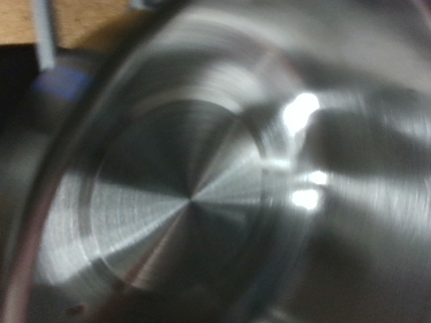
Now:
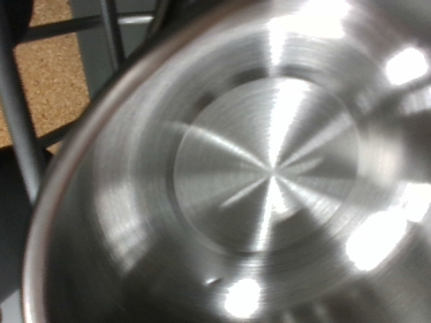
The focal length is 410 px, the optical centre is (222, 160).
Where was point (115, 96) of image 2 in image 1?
moved
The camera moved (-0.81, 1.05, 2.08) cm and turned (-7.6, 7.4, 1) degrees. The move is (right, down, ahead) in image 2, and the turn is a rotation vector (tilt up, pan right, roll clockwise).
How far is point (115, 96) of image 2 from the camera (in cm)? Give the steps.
In image 1: it moved, so can't triangulate
Depth by eye ≈ 5.9 cm
